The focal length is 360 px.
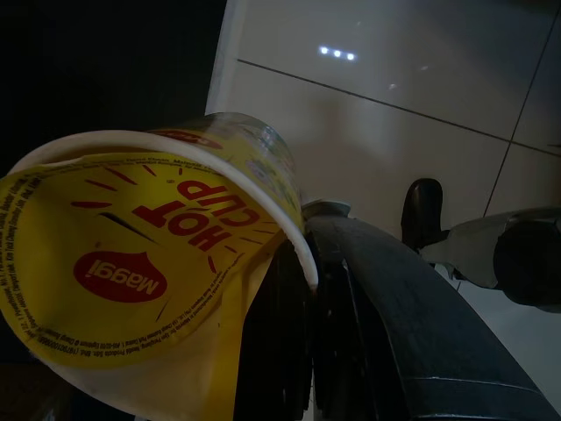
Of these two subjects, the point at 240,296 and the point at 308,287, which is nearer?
the point at 308,287

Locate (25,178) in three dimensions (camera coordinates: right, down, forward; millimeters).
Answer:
(-56, -7, 78)

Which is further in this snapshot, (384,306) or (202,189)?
(202,189)

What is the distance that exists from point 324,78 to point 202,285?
1.995 feet

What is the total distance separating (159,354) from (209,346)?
1.7cm

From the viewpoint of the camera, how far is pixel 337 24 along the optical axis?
2.143ft

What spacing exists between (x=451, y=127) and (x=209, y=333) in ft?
2.32

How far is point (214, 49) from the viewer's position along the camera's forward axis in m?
0.66

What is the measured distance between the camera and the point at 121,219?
0.368 ft

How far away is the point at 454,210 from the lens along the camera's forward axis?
0.74 meters

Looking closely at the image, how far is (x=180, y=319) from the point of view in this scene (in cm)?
13.1

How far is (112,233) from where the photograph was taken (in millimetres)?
112

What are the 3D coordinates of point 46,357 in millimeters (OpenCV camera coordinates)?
(-65, 41, 98)

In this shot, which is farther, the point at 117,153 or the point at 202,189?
the point at 202,189

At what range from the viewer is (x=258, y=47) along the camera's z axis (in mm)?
655

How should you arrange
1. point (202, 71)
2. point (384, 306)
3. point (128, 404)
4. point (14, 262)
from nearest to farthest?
point (384, 306)
point (14, 262)
point (128, 404)
point (202, 71)

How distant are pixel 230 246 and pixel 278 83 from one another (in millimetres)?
584

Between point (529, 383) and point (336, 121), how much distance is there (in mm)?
649

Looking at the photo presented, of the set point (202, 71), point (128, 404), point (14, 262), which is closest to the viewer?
point (14, 262)

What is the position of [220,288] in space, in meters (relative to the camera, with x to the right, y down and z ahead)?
(-0.024, 0.031, 0.139)

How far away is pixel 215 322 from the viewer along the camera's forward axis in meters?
0.14

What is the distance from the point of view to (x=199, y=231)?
0.13 metres
